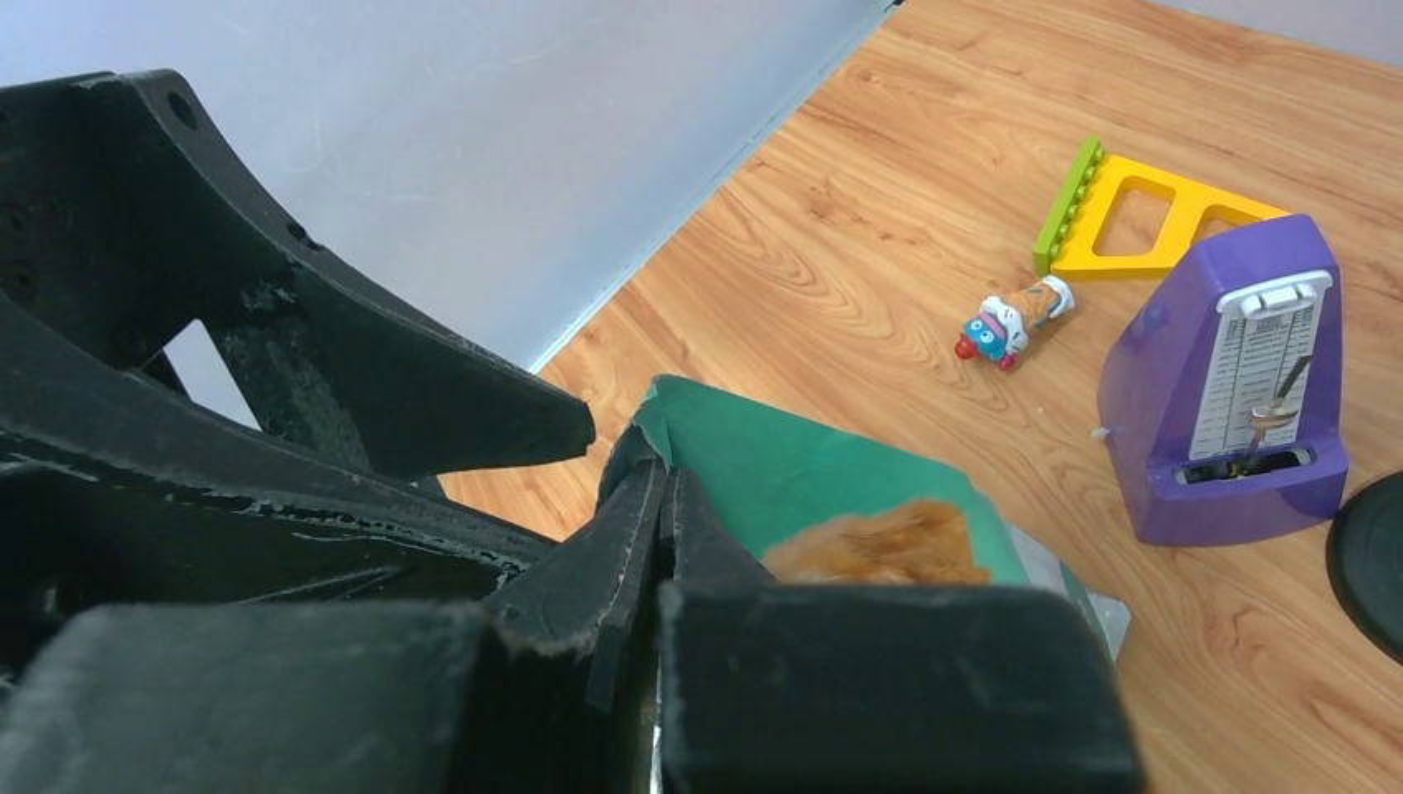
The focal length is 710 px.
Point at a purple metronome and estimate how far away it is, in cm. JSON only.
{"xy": [1225, 363], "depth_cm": 28.2}
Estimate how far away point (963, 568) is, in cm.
19.7
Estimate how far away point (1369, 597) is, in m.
0.34
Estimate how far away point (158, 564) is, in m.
0.10
